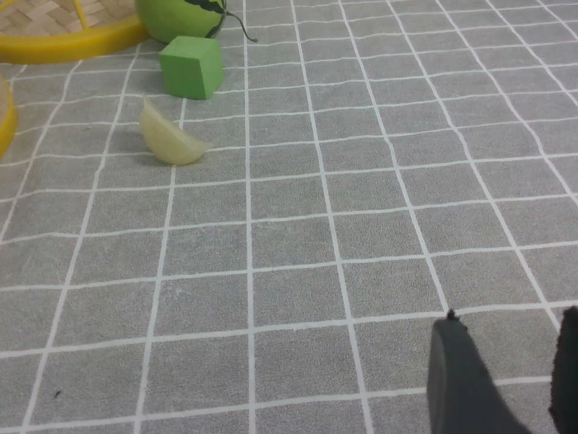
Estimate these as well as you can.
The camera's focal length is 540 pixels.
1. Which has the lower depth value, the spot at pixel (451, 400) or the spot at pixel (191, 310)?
I'd say the spot at pixel (451, 400).
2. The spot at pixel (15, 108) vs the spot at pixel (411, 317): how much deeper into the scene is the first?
The spot at pixel (15, 108) sits 15.8 cm further back.
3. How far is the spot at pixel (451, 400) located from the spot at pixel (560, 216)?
About 27.0 cm.
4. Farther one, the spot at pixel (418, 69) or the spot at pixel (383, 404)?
Farther: the spot at pixel (418, 69)
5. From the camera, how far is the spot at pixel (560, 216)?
Its depth is about 31.8 cm.
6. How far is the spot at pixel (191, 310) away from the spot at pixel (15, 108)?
~25.4 cm
